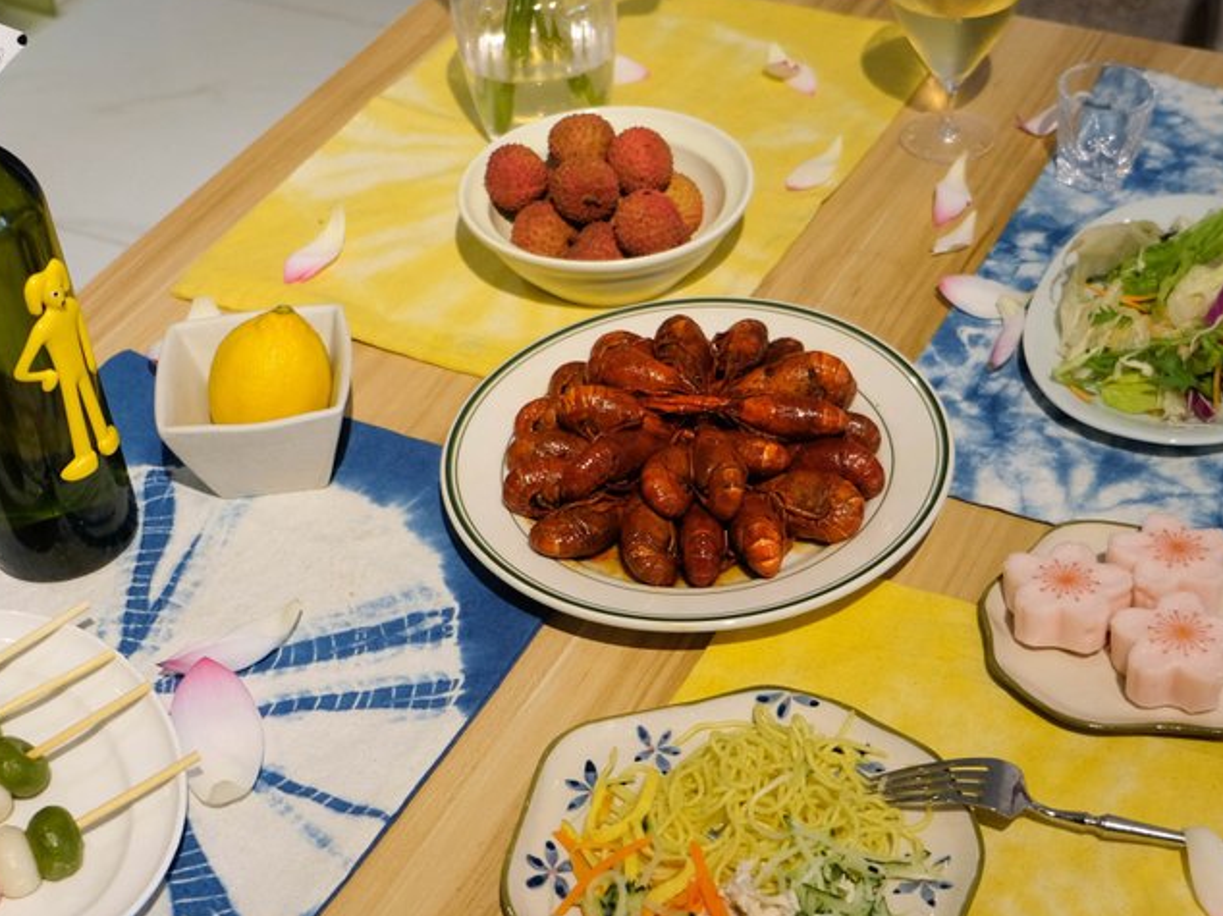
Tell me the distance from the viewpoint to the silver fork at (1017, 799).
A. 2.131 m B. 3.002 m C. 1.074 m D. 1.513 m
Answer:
C.
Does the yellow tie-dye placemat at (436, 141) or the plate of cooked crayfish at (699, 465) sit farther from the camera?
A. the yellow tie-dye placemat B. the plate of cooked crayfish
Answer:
A.
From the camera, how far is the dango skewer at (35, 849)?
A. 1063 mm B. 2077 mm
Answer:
A.
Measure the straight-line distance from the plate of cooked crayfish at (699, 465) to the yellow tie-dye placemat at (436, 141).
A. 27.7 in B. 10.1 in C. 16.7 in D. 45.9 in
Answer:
C.
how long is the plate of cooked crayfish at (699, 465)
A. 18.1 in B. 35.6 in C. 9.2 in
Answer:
C.
